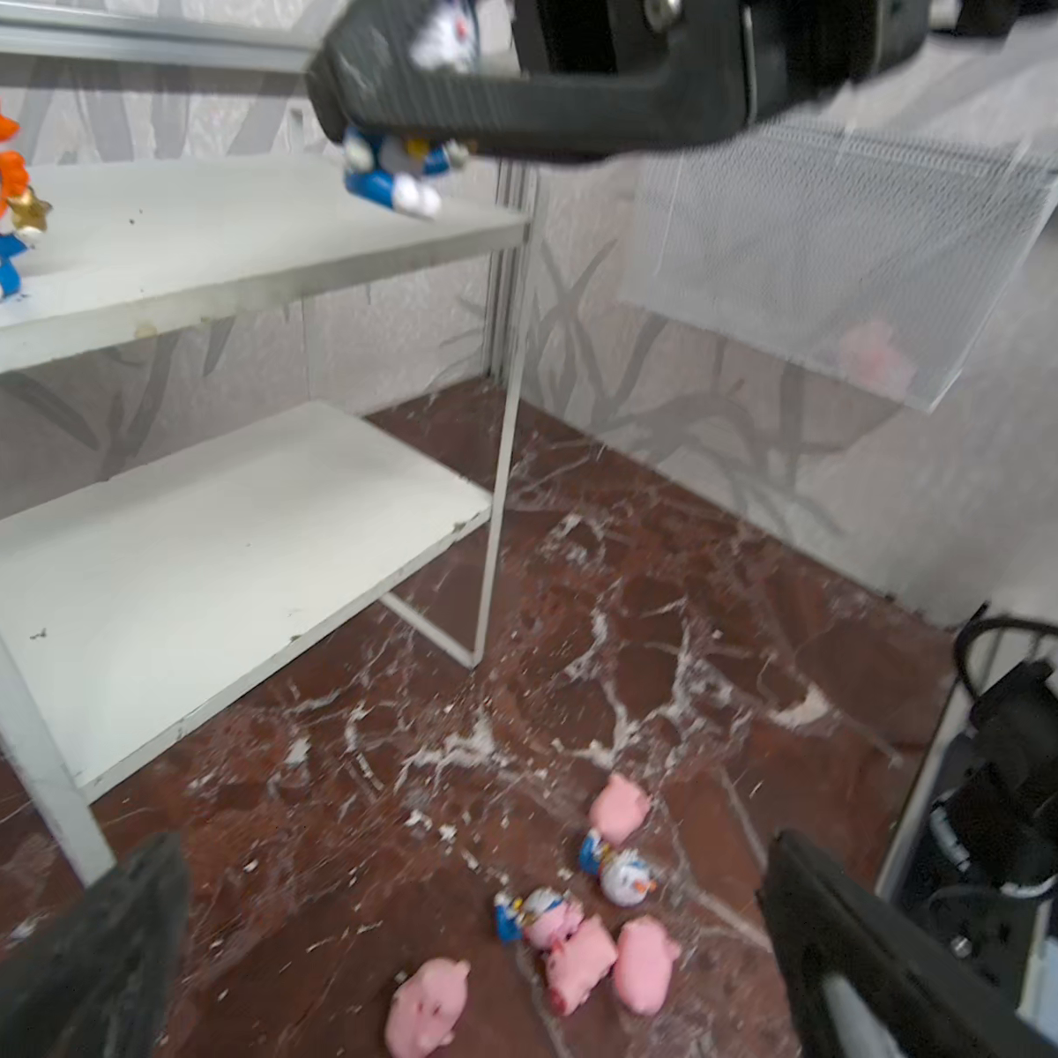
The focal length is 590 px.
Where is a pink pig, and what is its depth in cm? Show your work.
Position in the image: (428, 1004)
Endpoints: (391, 1000), (458, 1016)
Apparent span = sqrt((458 - 391)^2 + (1016 - 1000)^2) = 69 px
Real span: about 3.6 cm
Depth = focal length * real span / apparent span = 590 * 3.6 / 69 = 30.8 cm
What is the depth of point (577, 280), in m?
0.870
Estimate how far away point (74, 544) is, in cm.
34.7
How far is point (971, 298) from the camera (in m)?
0.510
